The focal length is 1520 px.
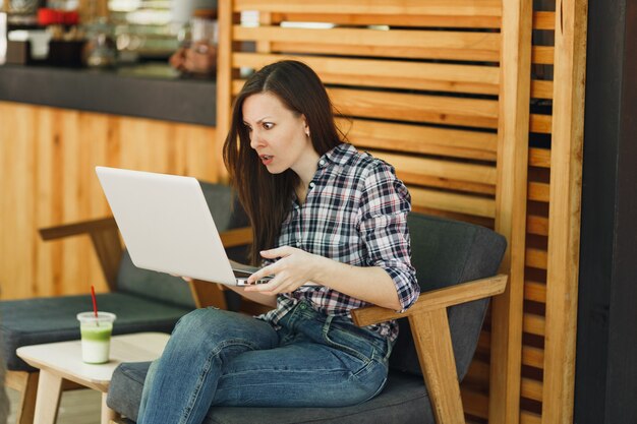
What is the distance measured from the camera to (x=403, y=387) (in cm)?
367

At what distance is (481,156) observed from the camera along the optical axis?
163 inches

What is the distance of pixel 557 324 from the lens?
389cm

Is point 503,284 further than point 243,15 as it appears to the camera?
No

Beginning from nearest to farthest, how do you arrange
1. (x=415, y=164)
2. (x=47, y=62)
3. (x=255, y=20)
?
(x=415, y=164)
(x=255, y=20)
(x=47, y=62)

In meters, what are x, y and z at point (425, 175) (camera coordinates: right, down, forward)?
(0.31, -0.10, 4.36)

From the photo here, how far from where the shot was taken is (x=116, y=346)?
4.17 m

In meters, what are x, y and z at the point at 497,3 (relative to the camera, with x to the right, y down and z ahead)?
(0.47, -0.55, 4.01)

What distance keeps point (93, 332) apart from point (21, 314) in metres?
0.92

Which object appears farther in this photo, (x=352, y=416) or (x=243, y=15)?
(x=243, y=15)

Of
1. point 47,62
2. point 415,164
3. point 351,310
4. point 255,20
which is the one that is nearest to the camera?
point 351,310

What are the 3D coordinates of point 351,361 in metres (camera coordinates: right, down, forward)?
(0.08, 0.34, 3.48)

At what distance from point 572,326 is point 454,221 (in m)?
0.41

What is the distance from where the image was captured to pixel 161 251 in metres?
3.46

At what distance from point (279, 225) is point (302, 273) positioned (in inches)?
20.3

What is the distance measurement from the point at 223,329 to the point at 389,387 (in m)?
0.50

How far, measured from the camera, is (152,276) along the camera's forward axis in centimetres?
525

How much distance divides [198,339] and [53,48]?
366 centimetres

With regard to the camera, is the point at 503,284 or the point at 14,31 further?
the point at 14,31

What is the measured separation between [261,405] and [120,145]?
9.44ft

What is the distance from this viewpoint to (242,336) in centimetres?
344

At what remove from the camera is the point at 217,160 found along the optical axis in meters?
5.35

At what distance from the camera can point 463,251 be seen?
3829 millimetres
